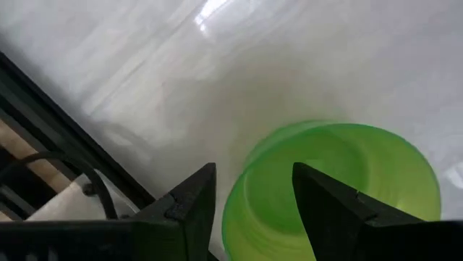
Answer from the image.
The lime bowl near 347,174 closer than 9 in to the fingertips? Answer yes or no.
Yes.
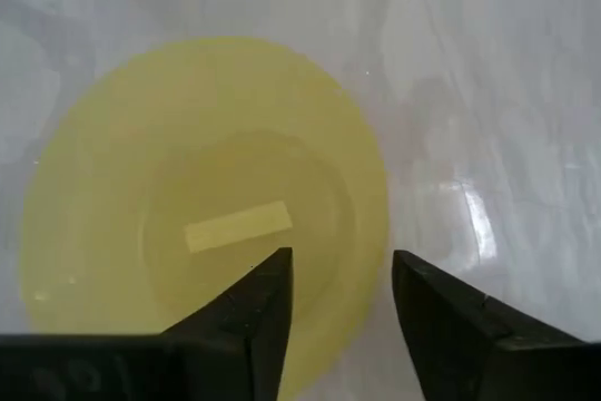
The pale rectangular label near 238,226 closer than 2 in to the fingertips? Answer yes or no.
No.
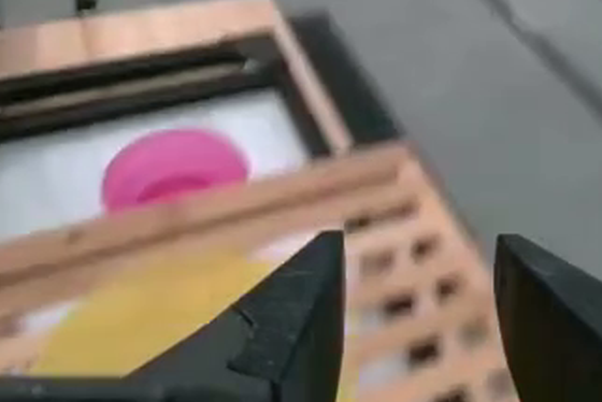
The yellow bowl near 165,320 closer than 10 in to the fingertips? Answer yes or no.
Yes.
